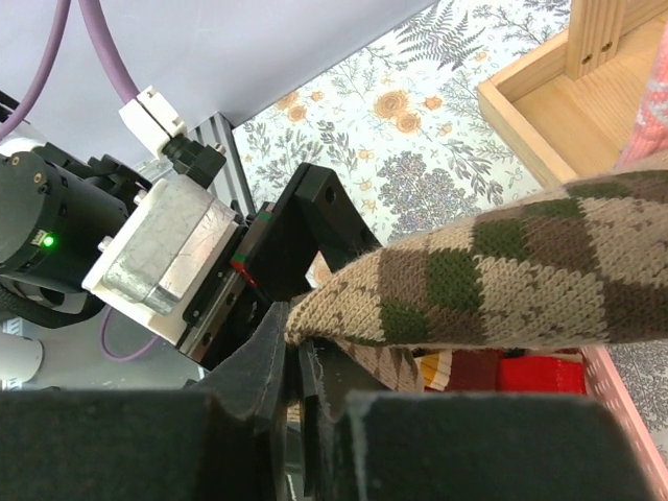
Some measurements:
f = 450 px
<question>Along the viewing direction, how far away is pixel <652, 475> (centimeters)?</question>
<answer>About 31.8 cm.</answer>
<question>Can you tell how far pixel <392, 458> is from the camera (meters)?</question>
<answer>Looks like 0.031 m.</answer>
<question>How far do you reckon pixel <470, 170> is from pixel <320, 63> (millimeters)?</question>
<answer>Somewhere around 320 mm.</answer>
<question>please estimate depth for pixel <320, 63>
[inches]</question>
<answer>Roughly 27.8 in.</answer>
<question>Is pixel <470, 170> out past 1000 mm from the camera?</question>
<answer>nope</answer>
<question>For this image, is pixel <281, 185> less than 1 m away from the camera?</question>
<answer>yep</answer>
